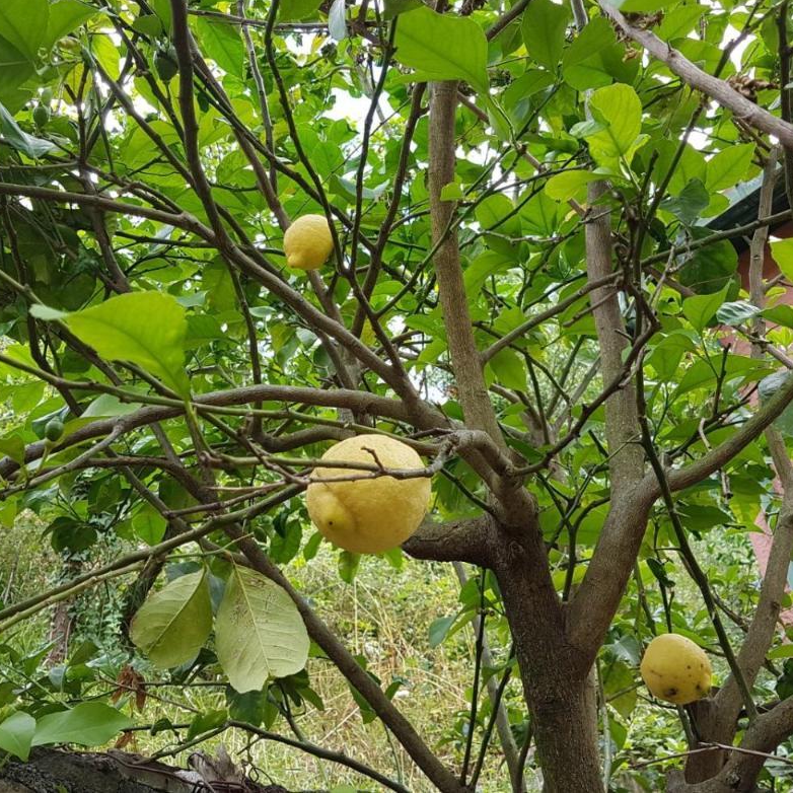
The direct distance between the ripe lemon at [368, 495] and the large green leaf at [134, 333] works out to 255 mm.
The physical width of the ripe lemon at [368, 495] comes out to 83 mm.
The ripe lemon at [368, 495] lies at roughly 810 mm from the camera.
